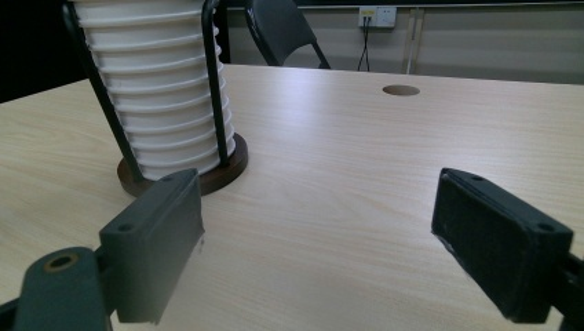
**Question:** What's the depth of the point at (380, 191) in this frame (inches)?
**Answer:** 8.6 inches

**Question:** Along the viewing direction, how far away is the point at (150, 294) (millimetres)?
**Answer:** 68 millimetres

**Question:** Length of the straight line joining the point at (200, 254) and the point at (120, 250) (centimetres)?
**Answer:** 11.7 centimetres

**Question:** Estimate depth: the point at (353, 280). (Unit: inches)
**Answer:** 6.1 inches

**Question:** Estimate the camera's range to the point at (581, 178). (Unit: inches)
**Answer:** 8.6 inches

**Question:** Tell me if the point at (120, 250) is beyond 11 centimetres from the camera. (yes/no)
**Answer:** no

